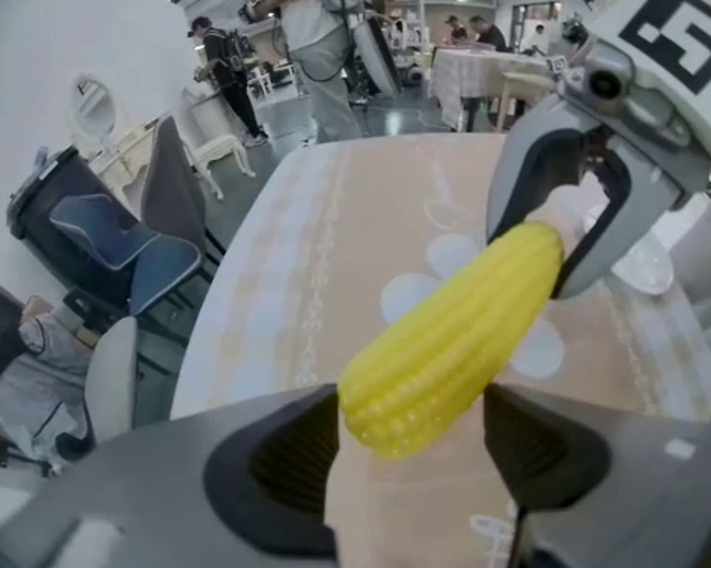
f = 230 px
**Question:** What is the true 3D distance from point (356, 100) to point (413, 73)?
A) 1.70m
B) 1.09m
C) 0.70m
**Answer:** A

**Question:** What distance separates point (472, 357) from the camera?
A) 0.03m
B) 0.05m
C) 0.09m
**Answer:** C

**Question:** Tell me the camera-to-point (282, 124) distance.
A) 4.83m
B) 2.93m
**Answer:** B

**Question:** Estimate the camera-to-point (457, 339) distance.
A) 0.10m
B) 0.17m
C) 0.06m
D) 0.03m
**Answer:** A

